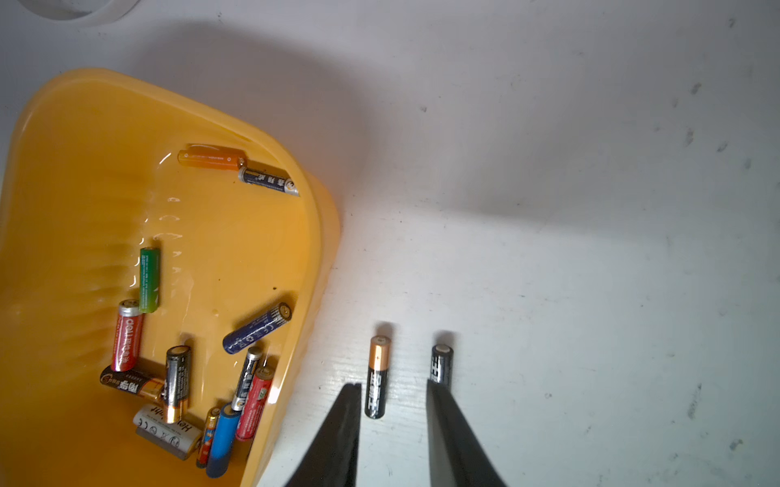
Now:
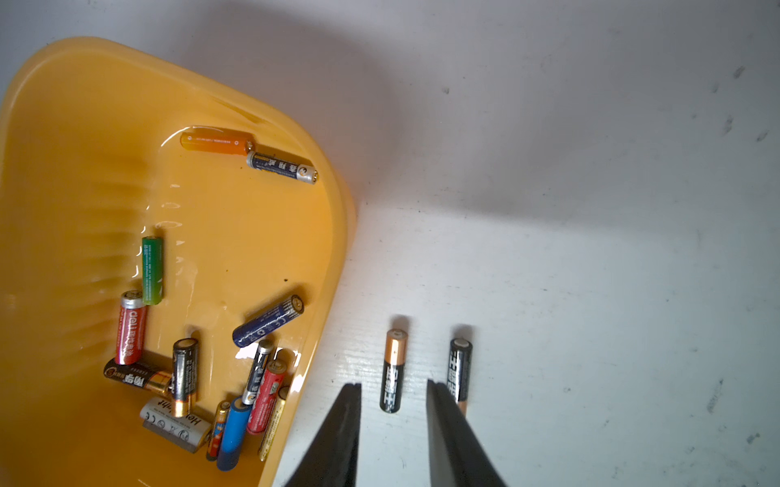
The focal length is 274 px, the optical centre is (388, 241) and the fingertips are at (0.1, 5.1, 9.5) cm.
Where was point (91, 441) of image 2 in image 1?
[84, 446]
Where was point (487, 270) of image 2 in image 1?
[466, 277]
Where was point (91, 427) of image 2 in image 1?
[85, 432]
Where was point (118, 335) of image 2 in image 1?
[115, 342]
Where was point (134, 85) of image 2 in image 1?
[135, 109]
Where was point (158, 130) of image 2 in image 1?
[157, 149]
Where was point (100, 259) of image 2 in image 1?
[99, 269]
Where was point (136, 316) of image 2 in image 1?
[132, 324]
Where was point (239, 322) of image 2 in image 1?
[230, 330]
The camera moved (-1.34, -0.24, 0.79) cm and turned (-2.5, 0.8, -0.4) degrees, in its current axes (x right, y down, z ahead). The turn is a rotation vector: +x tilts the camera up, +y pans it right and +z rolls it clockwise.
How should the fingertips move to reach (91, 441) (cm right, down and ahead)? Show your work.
Match in image 1: (84, 446)
Lens distortion: small
Corrected for the turn = (84, 446) rotated by (2.5, -0.8, 0.4) degrees = (84, 429)
Shift in y = 429 - 441 = -12 px
Pixels from centre = 429 - 241 = 188 px
Depth = (focal length * move down - pixels from centre * move ahead) / shift = (274 * (-0.24) - 188 * 0.79) / (-12) = (-65.76 - 148.52) / (-12) = -214.28 / (-12) = 17.9 cm
Right of the camera ≈ -19.6 cm
Down from the camera ≈ 12.2 cm
From the fingertips = (right, down, depth) - fingertips = (-19.6, 12.2, 17.9) - (0.1, 5.1, 9.5) = (-19.7, 7.1, 8.4) cm
Between the fingers? no
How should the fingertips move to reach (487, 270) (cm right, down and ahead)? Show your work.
Match in image 1: (466, 277)
Lens distortion: small
Corrected for the turn = (466, 277) rotated by (2.5, -0.8, 0.4) degrees = (461, 265)
Shift in x = 461 - 487 = -26 px
Pixels from centre = 461 - 388 = 73 px
Depth = (focal length * move right - pixels from centre * move ahead) / shift = (274 * (-1.34) - 73 * 0.79) / (-26) = (-367.16 - 57.67) / (-26) = -424.83 / (-26) = 16.3 cm
Right of the camera = (x - centre x) * depth / focal length = (487 - 388) * 16.3 / 274 = 5.9 cm
Down from the camera = (y - centre y) * depth / focal length = (270 - 241) * 16.3 / 274 = 1.7 cm
From the fingertips = (right, down, depth) - fingertips = (5.9, 1.7, 16.3) - (0.1, 5.1, 9.5) = (5.8, -3.4, 6.8) cm
Between the fingers? no
